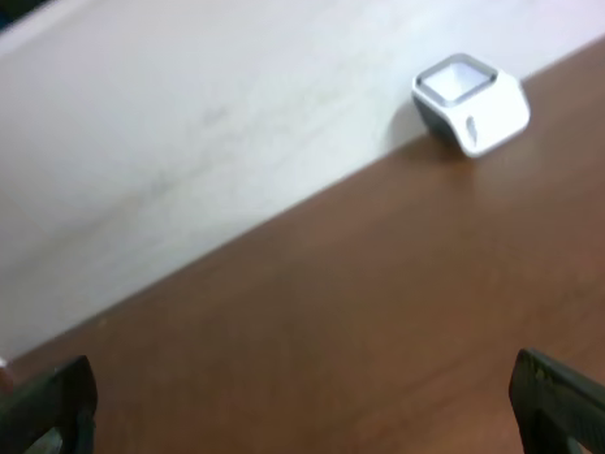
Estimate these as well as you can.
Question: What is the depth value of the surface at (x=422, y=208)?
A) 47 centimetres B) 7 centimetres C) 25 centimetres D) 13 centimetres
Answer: A

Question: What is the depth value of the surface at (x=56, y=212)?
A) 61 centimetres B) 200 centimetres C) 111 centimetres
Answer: A

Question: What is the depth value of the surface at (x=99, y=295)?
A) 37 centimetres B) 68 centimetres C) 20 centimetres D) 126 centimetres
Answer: B

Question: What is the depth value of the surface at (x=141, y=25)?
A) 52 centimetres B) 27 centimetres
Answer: A

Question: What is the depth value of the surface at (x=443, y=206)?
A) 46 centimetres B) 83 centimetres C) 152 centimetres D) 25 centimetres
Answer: A

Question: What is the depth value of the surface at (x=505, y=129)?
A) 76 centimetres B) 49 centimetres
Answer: B

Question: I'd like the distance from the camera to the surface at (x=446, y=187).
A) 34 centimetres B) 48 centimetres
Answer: B

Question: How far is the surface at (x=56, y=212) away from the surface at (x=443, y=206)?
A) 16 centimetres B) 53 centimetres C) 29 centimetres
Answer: B

